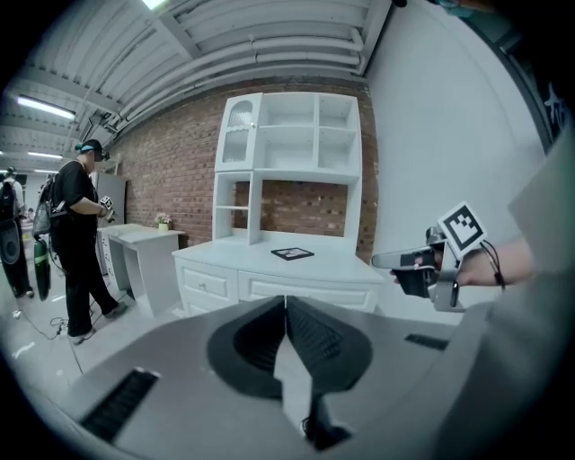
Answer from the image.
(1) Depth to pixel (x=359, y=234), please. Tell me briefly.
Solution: About 1105 millimeters.
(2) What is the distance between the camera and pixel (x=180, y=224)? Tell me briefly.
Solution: Somewhere near 1272 millimeters.
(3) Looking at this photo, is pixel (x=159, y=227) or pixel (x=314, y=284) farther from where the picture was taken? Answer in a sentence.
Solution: Pixel (x=159, y=227) is farther.
